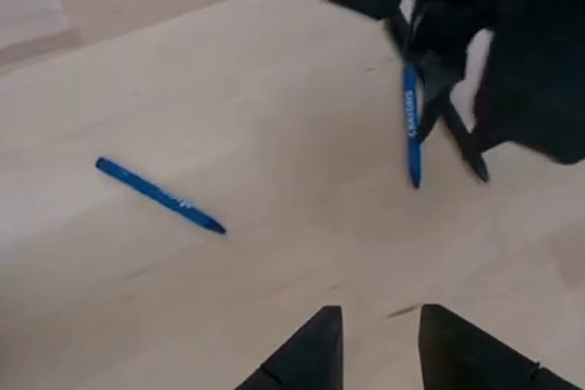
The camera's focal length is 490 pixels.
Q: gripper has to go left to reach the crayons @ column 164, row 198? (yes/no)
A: yes
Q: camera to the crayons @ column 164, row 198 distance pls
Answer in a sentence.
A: From the lens, the crayons @ column 164, row 198 are about 12.1 inches away.
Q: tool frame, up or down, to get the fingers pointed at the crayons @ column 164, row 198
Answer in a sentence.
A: In the gripper's frame, pointing straight at the crayons @ column 164, row 198 requires the gripper to move down.
